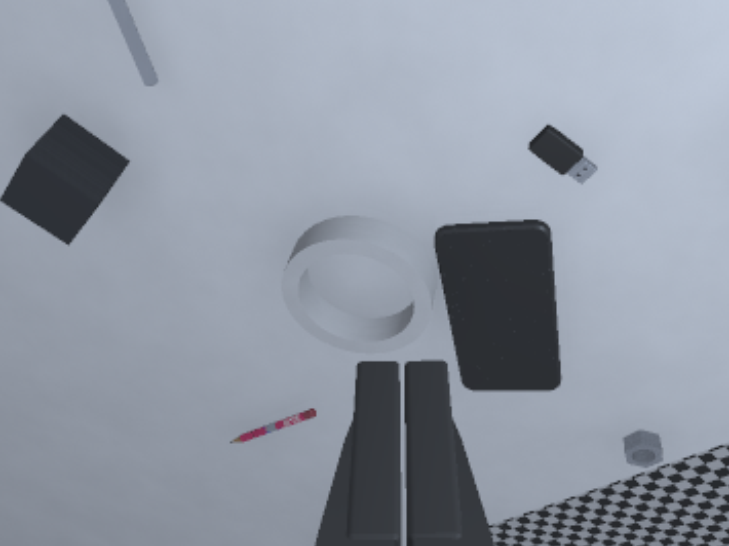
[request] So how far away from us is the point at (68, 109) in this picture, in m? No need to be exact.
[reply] About 0.47 meters.
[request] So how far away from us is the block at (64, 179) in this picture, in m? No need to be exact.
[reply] About 0.45 meters.
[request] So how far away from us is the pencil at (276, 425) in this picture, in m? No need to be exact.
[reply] About 0.63 meters.
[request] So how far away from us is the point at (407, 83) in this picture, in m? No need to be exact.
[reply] About 0.41 meters.
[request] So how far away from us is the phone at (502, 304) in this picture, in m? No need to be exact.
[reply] About 0.49 meters.
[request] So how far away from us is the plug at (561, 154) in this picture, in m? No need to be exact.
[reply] About 0.41 meters.
